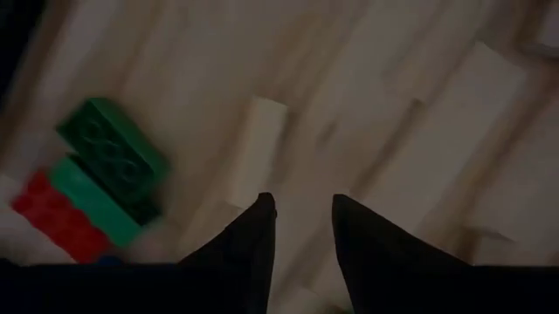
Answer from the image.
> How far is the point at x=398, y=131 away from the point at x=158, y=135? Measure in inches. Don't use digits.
Seven inches
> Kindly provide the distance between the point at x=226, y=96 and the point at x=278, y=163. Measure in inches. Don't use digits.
Two inches
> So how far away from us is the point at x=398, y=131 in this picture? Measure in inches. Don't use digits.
Eight inches
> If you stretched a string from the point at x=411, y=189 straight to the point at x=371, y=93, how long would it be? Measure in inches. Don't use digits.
Three inches
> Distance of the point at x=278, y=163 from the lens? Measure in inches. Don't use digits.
Eight inches
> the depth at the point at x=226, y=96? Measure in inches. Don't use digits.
Eight inches
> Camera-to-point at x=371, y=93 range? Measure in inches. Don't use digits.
Seven inches
